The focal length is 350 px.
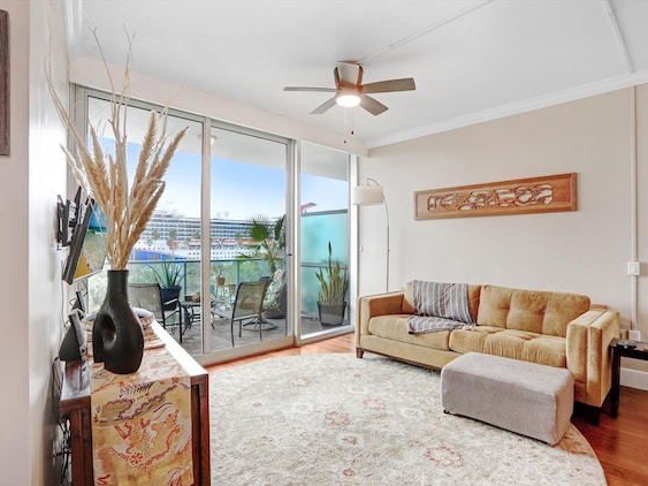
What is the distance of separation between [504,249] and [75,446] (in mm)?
3938

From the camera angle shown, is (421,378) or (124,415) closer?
(124,415)

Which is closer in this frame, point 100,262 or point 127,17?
point 100,262

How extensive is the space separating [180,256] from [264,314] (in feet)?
4.08

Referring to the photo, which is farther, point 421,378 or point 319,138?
point 319,138

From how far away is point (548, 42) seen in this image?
8.58 feet

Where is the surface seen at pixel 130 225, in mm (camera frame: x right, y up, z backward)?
(-654, 60, -1175)

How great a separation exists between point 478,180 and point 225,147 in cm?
287

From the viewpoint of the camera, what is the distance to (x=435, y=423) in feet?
7.88

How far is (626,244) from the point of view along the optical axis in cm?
316

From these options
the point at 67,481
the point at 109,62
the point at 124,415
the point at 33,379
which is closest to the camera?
the point at 33,379

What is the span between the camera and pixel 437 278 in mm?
4372

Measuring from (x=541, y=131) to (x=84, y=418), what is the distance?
4245 mm

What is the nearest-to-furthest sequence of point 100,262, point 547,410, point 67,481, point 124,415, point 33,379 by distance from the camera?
point 33,379 → point 124,415 → point 67,481 → point 100,262 → point 547,410

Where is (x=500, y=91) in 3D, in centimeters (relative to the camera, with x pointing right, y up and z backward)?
(171, 147, -346)

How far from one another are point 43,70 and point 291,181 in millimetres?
3304

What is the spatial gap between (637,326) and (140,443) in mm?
3841

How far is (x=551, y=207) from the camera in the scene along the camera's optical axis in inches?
139

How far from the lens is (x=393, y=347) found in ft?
11.6

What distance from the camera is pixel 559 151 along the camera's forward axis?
352cm

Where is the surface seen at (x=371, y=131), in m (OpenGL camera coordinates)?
(0.62, 1.47, -4.69)

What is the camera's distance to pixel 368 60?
9.33ft

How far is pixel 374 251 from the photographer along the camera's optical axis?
5.04m
